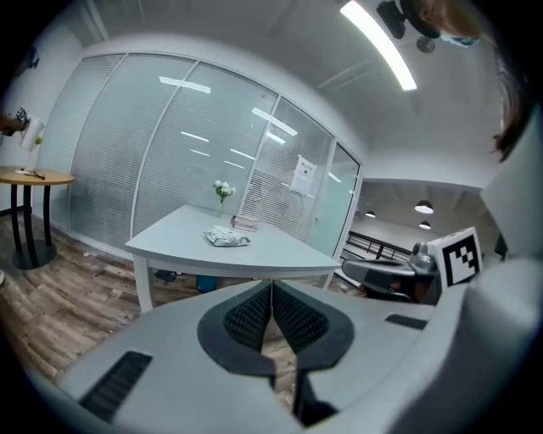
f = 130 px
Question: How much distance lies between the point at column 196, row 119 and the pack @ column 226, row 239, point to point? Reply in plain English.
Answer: Measured in 3D, the distance from the point at column 196, row 119 to the pack @ column 226, row 239 is 1.337 m.

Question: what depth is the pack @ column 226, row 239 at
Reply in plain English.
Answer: The camera's distance to the pack @ column 226, row 239 comes out to 0.510 m.

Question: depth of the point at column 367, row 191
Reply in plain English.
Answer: The image puts the point at column 367, row 191 at a depth of 4.133 m.

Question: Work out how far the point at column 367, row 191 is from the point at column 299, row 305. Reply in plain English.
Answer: The distance of the point at column 367, row 191 from the point at column 299, row 305 is about 5.553 m.

